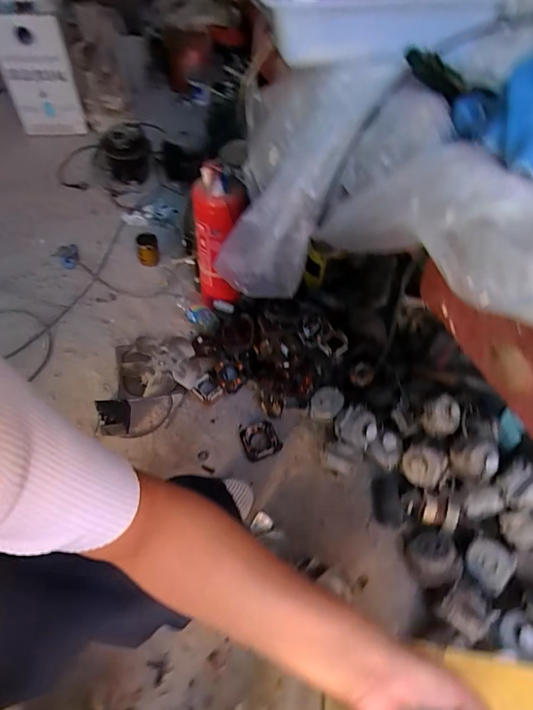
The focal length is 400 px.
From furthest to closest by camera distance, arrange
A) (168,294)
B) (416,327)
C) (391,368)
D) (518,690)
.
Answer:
1. (168,294)
2. (416,327)
3. (391,368)
4. (518,690)

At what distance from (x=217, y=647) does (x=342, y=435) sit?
0.466 meters

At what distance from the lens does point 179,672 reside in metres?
0.701

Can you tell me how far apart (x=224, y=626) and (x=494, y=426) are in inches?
29.80

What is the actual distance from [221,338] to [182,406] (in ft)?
0.653

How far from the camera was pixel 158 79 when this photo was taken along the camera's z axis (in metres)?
2.050

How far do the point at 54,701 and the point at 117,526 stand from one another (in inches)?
23.70

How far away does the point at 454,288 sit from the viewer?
1.287ft

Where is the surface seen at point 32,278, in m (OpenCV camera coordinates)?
(-0.691, -0.225, 1.188)

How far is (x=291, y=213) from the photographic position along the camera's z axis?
0.598 meters

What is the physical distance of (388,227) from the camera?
476mm

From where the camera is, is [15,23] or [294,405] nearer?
[294,405]

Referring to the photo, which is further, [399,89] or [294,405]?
[294,405]

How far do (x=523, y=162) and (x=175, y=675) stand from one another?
0.892 meters

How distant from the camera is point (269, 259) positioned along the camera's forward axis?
2.059 ft

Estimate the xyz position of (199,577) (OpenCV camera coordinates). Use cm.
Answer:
(-5.3, 17.6, 31.7)

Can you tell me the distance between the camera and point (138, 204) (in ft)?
4.604

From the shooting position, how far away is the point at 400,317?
110.4 centimetres

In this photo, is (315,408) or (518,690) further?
(315,408)

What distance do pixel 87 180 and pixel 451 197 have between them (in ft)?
4.760

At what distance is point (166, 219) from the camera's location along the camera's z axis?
1.402 m

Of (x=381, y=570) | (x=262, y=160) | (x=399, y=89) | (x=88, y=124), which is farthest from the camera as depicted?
(x=88, y=124)

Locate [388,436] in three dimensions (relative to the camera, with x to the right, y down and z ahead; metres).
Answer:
(0.278, 0.185, 0.918)
